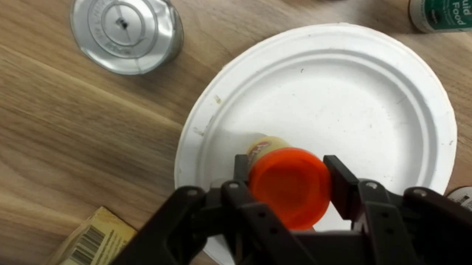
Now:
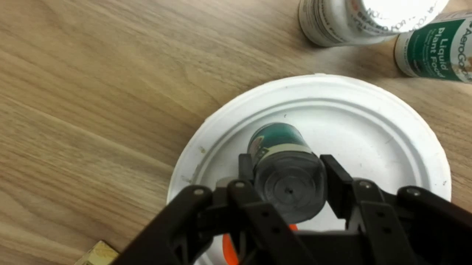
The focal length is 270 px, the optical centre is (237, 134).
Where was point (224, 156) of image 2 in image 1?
[237, 113]
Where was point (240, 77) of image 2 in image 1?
[255, 28]
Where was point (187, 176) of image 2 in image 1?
[200, 129]
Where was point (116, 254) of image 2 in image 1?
[119, 220]
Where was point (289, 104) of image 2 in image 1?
[307, 56]
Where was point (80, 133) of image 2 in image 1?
[80, 86]
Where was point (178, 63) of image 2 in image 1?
[190, 10]
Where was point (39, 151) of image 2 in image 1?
[32, 106]
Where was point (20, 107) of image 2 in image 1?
[11, 54]
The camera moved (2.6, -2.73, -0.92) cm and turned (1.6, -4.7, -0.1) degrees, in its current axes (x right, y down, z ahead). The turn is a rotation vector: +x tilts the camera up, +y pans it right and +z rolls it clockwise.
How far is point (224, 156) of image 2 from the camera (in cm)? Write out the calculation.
Match in image 1: (237, 113)
Lens distortion: small
Without the rotation = (237, 113) rotated by (-1.6, 4.7, 0.1) degrees = (259, 121)
Parallax in x = 259 - 224 = 35 px
Pixels from centre = 259 - 237 = 22 px
Depth = (focal length * move right - pixels from centre * move ahead) / parallax = (270 * 2.6 - 22 * (-0.92)) / 35 = (702 - (-20.24)) / 35 = 722.24 / 35 = 20.6 cm
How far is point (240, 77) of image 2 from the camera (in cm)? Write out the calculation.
Match in image 1: (255, 28)
Lens distortion: small
Without the rotation = (255, 28) rotated by (-1.6, 4.7, 0.1) degrees = (277, 36)
Parallax in y = 36 - 77 = -41 px
Pixels from centre = 36 - 134 = -98 px
Depth = (focal length * move down - pixels from centre * move ahead) / parallax = (270 * (-2.73) - (-98) * (-0.92)) / (-41) = (-737.1 - 90.16) / (-41) = -827.26 / (-41) = 20.2 cm
